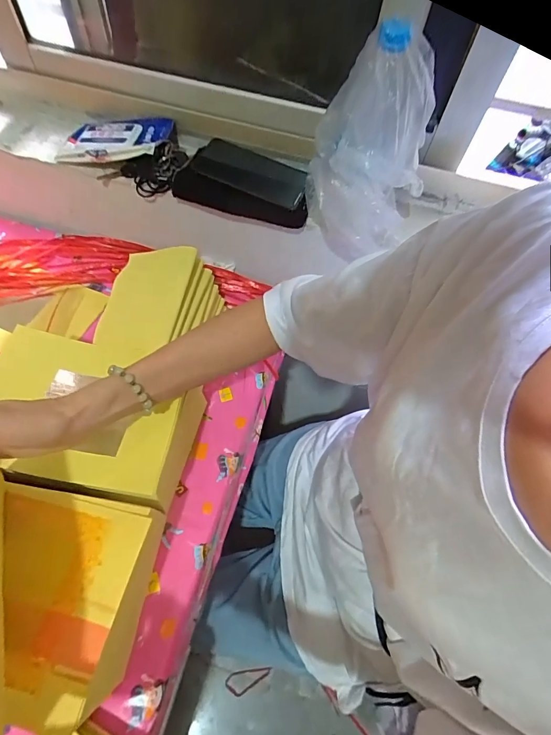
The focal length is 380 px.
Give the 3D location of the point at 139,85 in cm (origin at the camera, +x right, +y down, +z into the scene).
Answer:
(-20.0, -41.4, 55.7)

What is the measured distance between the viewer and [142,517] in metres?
0.36

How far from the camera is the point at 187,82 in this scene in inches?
21.15

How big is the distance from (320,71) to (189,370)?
91.5cm

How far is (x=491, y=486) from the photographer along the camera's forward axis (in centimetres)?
20.4

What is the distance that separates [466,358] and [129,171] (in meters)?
0.56

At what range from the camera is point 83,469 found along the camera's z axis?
1.274 ft

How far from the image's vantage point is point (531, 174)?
1.20 m

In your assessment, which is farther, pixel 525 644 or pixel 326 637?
pixel 326 637

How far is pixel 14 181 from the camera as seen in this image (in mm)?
619

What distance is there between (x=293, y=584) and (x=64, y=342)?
0.46m

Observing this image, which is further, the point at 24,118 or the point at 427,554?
the point at 24,118

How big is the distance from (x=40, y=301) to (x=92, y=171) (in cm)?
22.1

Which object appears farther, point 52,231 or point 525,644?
point 52,231

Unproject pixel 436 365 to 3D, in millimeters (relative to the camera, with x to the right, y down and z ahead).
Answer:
(119, -2, 280)

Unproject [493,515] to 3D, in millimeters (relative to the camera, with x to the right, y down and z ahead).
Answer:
(116, 79, 202)

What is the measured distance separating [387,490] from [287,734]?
1.00 m

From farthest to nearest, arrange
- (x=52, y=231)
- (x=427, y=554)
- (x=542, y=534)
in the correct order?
(x=52, y=231) → (x=427, y=554) → (x=542, y=534)

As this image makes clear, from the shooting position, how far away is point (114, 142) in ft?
1.82

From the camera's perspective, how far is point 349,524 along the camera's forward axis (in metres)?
0.49

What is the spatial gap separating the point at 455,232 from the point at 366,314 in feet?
0.30

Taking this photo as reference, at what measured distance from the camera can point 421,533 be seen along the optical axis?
0.872 feet

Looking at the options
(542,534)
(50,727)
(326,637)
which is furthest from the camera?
(326,637)
